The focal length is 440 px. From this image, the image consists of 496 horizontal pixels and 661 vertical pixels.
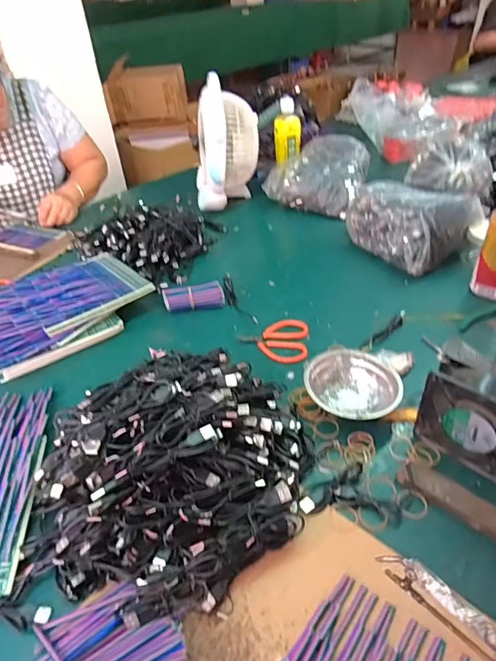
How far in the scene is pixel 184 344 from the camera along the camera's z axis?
29.07 inches

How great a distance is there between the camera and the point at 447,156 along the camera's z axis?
0.910 meters

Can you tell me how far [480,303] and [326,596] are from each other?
0.579 meters

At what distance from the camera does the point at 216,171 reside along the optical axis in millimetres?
1009

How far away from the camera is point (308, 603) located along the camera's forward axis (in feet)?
1.385

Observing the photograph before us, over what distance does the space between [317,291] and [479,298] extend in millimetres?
288

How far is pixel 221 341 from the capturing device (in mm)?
726

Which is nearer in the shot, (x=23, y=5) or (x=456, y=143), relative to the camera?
(x=456, y=143)

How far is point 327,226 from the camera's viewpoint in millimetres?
1034

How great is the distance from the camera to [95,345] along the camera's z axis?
75.9cm

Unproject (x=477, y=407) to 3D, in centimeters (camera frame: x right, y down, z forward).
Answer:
(25.2, 8.5, 48.2)

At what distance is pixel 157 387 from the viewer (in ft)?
1.611

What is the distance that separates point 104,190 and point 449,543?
7.699 ft

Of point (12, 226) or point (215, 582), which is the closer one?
point (215, 582)

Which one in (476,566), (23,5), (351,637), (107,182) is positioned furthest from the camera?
(107,182)

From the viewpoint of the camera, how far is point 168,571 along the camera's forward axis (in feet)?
1.399

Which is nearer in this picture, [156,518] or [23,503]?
[156,518]

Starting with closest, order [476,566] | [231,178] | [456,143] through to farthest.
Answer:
[476,566] < [456,143] < [231,178]

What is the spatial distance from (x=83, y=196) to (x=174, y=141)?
1423 millimetres

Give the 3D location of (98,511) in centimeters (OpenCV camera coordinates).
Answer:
(-14.6, 17.7, 43.3)

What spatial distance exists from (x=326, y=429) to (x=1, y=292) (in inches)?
22.75

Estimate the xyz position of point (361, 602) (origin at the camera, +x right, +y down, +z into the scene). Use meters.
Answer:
(0.109, 0.261, 0.419)

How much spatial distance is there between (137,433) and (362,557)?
265 millimetres
